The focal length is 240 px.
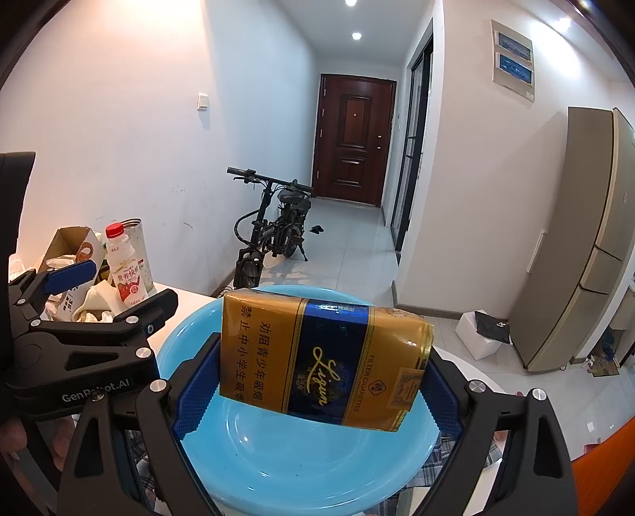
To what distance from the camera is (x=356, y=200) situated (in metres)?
3.82

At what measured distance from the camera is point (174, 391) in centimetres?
6.5

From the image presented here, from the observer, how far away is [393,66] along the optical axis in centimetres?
256.2

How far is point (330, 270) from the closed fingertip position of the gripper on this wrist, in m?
1.91

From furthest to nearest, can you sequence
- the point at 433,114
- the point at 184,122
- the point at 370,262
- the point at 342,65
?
the point at 342,65
the point at 370,262
the point at 433,114
the point at 184,122

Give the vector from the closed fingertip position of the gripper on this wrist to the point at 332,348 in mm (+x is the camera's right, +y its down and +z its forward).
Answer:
(5, -5, -39)

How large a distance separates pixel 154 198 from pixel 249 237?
1017mm

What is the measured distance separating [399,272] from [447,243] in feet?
1.53

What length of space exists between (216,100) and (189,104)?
0.25 metres

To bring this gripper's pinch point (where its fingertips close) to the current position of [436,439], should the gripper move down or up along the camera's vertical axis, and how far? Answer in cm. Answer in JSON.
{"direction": "down", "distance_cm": 11.3}

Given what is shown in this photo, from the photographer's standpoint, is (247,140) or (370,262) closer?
(247,140)

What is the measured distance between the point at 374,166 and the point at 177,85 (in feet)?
10.55

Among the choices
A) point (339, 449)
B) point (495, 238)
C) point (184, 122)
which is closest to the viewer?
point (339, 449)

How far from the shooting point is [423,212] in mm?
1283

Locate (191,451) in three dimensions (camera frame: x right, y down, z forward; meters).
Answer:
(-0.106, 0.154, 0.139)

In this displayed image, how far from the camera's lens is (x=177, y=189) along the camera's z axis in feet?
3.33

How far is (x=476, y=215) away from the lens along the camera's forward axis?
1.20m

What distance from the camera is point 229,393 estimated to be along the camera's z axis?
0.10 m

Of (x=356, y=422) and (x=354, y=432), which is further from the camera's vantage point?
(x=354, y=432)

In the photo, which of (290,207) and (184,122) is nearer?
(184,122)

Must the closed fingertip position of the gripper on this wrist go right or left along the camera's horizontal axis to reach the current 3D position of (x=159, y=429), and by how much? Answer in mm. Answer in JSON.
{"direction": "left", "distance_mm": 47}

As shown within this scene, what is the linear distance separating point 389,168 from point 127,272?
3594 mm

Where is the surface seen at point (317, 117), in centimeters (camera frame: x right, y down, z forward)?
(-0.7, -232.8, 326.3)

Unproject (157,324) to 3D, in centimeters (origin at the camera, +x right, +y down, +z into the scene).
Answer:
(-8.7, 3.1, 11.0)

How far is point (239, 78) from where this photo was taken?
1.18 meters

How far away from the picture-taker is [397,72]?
260.1 centimetres

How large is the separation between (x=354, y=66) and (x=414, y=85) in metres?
1.31
